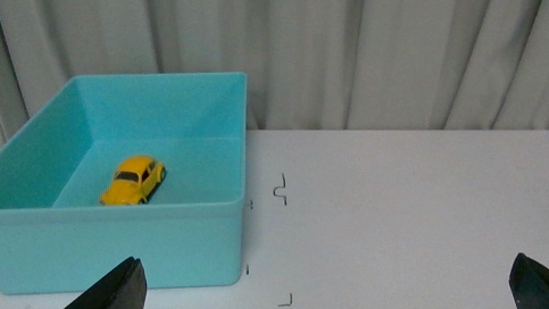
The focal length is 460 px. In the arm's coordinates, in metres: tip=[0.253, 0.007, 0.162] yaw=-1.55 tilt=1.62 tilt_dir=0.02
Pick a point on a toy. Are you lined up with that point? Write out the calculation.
Toy: at (134, 180)
Where the gripper would land if lowered straight down: below the picture
Gap right in the picture ≈ -0.166 m
Gap up in the picture ≈ 0.358 m
Picture right, in the arm's axes = (cos(yaw), sin(yaw)) = (cos(-1.55), sin(-1.55)) = (0.021, -1.000)
Picture up, in the arm's axes = (-sin(yaw), cos(yaw)) = (1.000, 0.021)
Move = gap right × picture right + gap up × picture up = -0.166 × (0.021, -1.000) + 0.358 × (1.000, 0.021) = (0.355, 0.174) m
New position = tip + move = (0.253, 0.007) + (0.355, 0.174) = (0.608, 0.181) m
Distance to move = √(0.355² + 0.174²) = 0.395 m
Lined up (within 0.02 m)? 0.395 ≥ 0.02, so no
